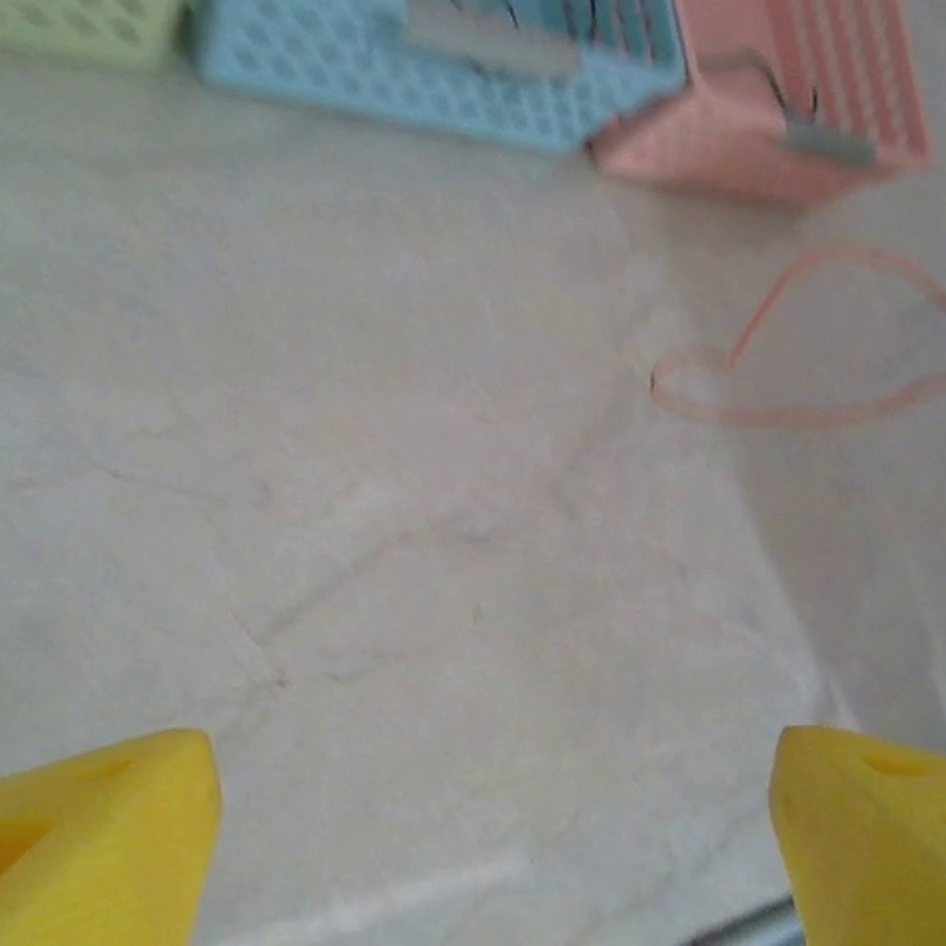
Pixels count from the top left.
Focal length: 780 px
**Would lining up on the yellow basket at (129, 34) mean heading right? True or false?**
false

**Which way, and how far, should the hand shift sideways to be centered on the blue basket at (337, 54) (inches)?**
About 2.3 inches left.

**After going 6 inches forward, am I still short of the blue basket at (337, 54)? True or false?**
true

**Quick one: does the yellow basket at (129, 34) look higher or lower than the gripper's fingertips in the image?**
The yellow basket at (129, 34) is higher in the image.

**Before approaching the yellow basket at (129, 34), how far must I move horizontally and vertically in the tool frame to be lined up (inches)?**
The gripper should go 5.2 inches left and 3.7 inches up.

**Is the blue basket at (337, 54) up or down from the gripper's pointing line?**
For pointing at the blue basket at (337, 54), the required vertical shift in the end effector's frame is up.

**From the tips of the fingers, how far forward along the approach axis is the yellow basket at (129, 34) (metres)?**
Estimated 0.258 metres.

